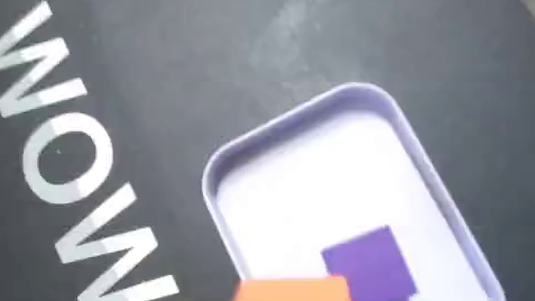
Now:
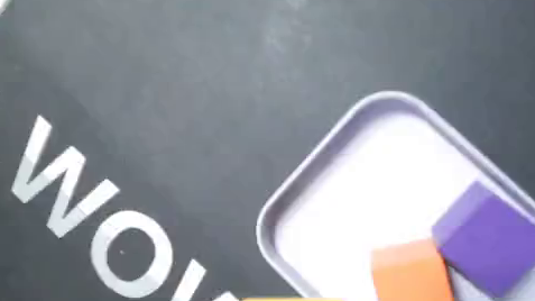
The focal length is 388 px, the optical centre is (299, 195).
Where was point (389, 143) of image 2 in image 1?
[357, 139]
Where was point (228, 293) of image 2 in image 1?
[147, 229]
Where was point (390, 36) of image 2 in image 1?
[388, 53]
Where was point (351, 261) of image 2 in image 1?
[283, 235]
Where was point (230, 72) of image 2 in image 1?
[239, 29]
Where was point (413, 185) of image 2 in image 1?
[364, 184]
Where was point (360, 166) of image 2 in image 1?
[324, 150]
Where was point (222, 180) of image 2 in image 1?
[191, 118]
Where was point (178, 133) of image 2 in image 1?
[168, 62]
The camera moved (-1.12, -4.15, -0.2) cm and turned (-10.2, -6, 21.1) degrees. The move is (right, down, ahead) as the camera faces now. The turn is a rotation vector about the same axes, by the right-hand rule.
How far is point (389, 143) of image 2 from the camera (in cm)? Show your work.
Same point in image 1: (357, 139)
Lens distortion: small
Without the rotation = (357, 139) rotated by (10.2, 6, -21.1) degrees = (363, 39)
Disparity in y = 39 - 143 = -104 px
Pixels from centre = 39 - 195 = -156 px
Depth = (focal length · move down - pixels from centre · move ahead) / disparity = (388 · (-4.15) - (-156) · (-0.2)) / (-104) = (-1610.2 - 31.2) / (-104) = -1641.4 / (-104) = 15.8 cm
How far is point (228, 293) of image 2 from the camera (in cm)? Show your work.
Same point in image 1: (147, 229)
Lens distortion: small
Without the rotation = (147, 229) rotated by (10.2, 6, -21.1) degrees = (202, 204)
Disparity in y = 204 - 293 = -89 px
Pixels from centre = 204 - 195 = 9 px
Depth = (focal length · move down - pixels from centre · move ahead) / disparity = (388 · (-4.15) - 9 · (-0.2)) / (-89) = (-1610.2 - (-1.8)) / (-89) = -1608.4 / (-89) = 18.1 cm
